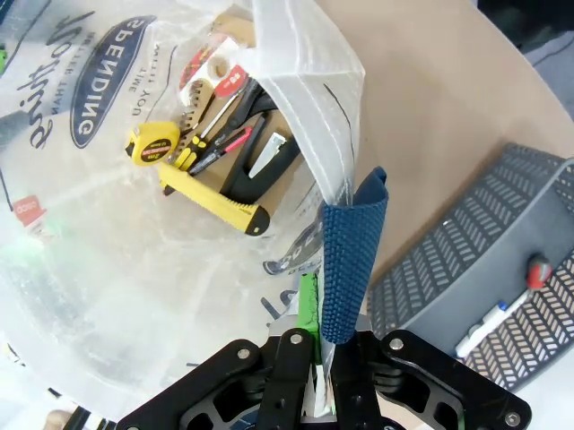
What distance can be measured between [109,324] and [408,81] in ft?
1.18

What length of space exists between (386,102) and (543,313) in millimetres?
357

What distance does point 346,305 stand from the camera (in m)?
0.09

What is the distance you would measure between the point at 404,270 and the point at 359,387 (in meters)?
0.31

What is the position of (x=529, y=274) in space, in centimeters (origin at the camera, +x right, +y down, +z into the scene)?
(33.9, 7.4, 36.3)

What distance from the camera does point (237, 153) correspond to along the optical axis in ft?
1.13

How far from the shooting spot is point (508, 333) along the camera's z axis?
37.9cm

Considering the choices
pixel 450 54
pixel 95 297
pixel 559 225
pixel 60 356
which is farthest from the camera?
pixel 559 225

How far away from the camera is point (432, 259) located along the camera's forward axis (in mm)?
322

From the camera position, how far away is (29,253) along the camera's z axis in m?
0.18

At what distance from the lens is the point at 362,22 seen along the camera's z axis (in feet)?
0.97

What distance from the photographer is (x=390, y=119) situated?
33.4 centimetres

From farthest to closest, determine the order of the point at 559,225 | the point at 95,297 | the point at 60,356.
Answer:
1. the point at 559,225
2. the point at 95,297
3. the point at 60,356

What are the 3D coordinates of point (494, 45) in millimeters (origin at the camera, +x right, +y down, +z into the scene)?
(234, -200, 275)

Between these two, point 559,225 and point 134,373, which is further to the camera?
point 559,225

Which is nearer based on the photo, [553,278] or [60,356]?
[60,356]

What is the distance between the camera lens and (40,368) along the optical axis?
13.7cm

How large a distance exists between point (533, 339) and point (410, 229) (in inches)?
9.46

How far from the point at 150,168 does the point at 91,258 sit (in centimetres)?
14.7

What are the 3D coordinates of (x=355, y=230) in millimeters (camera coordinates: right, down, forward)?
(18, 2, 84)

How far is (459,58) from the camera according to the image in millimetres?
291

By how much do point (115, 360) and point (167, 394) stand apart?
0.416 feet

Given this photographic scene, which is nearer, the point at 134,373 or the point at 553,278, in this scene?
the point at 134,373
